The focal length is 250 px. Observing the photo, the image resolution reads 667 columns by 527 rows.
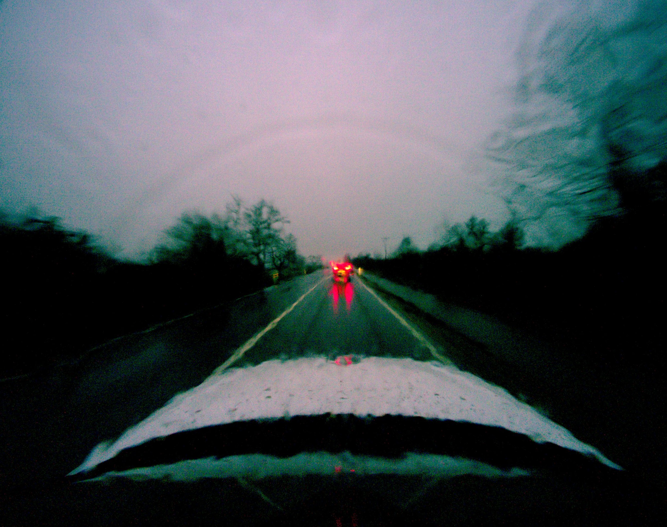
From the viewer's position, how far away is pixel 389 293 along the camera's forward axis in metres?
13.5

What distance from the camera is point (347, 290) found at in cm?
2130

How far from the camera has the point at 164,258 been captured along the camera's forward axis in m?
16.7

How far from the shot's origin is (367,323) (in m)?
6.36

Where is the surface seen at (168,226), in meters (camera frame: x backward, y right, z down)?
(-16.12, -10.97, -2.27)

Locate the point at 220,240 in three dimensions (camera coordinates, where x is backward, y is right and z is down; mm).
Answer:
(-18394, -8703, -1578)

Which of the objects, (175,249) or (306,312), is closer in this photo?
(306,312)

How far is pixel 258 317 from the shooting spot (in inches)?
277

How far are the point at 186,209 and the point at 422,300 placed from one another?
1518cm

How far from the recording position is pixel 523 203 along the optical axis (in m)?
12.2

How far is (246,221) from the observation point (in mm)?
28115

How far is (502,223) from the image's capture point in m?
13.9

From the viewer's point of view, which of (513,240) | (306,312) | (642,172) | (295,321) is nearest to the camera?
(295,321)

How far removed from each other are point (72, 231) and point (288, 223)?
1950 centimetres

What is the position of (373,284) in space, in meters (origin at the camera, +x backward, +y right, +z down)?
(-18.54, 2.64, 1.67)

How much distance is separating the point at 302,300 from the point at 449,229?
10478mm

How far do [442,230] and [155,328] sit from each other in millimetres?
15037

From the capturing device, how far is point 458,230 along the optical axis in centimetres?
1532

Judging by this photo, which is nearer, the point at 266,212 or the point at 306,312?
the point at 306,312

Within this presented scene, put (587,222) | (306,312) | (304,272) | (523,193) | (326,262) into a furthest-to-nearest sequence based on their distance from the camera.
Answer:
(304,272), (326,262), (523,193), (587,222), (306,312)

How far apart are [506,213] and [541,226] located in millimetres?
1614

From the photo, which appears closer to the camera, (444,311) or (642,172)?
(444,311)

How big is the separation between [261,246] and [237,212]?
15.2 ft
